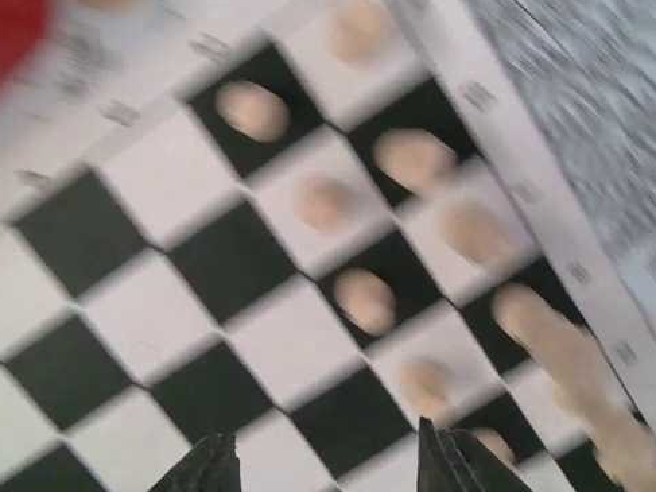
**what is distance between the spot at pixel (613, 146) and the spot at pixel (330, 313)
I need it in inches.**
about 4.5 inches

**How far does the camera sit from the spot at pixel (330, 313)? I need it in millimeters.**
about 208 millimeters

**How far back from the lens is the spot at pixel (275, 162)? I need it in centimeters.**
about 19.7 centimeters

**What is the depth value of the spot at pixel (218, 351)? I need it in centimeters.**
about 20.9 centimeters

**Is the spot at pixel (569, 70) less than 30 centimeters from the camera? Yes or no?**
yes

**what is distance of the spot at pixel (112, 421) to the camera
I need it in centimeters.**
about 21.4 centimeters

